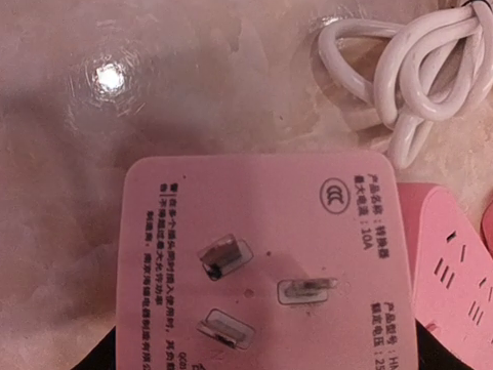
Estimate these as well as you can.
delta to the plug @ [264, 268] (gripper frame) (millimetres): 0 to the left, then 35 up, then 14 back
